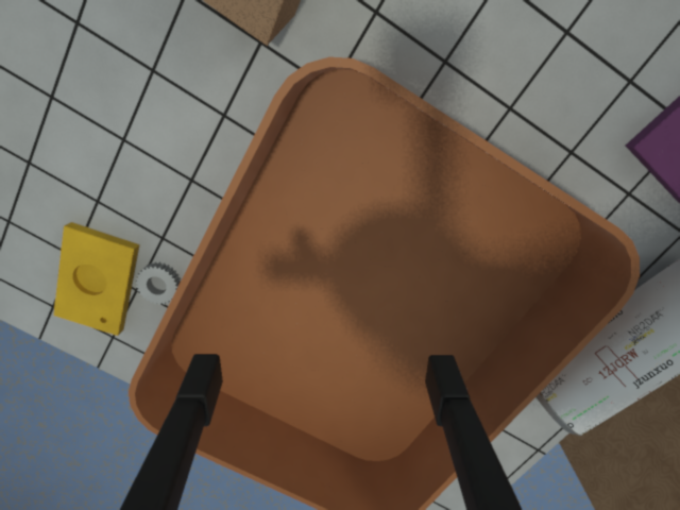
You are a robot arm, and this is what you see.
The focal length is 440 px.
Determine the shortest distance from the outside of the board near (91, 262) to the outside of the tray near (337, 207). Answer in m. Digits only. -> 0.033
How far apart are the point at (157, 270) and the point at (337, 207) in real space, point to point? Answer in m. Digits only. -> 0.131
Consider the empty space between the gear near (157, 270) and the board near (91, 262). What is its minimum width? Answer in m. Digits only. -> 0.004
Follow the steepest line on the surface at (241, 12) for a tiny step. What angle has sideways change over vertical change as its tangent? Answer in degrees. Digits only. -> 53
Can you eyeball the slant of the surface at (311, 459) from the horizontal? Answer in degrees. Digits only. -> 90
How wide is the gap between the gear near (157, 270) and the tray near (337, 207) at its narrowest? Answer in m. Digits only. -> 0.006
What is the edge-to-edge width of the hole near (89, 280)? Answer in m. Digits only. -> 0.024
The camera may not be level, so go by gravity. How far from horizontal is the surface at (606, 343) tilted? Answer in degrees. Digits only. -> 65
